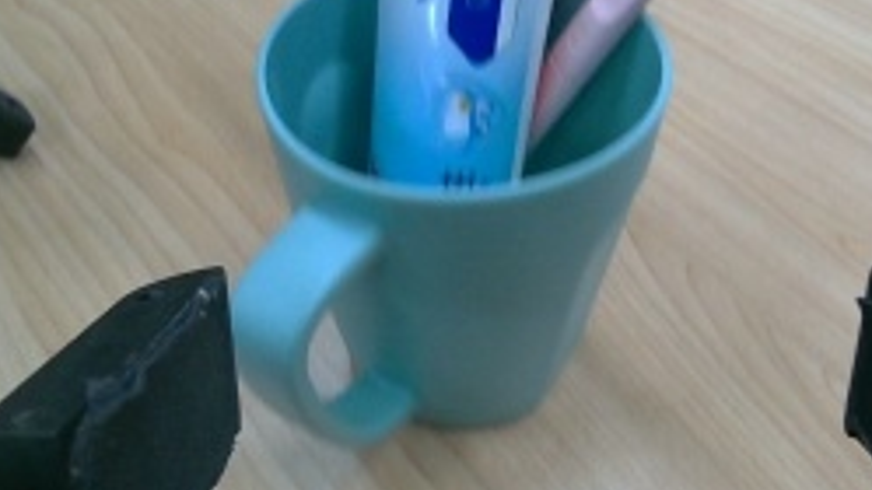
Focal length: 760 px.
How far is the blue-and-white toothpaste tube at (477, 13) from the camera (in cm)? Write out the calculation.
Physical size: about 3.6 cm
Opposite edges: (380, 9), (548, 17)
Apparent size = sqrt((548 - 380)^2 + (17 - 9)^2) = 168 px
Distance from the camera = focal length * physical size / apparent size = 760 * 3.6 / 168 = 16.3 cm
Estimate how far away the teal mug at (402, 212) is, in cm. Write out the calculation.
Physical size: about 6.9 cm
Opposite edges: (290, 191), (610, 253)
Apparent size = sqrt((610 - 290)^2 + (253 - 191)^2) = 326 px
Distance from the camera = focal length * physical size / apparent size = 760 * 6.9 / 326 = 16.1 cm
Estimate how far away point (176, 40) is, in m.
0.335
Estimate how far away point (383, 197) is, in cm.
13.6
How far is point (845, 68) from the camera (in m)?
0.323
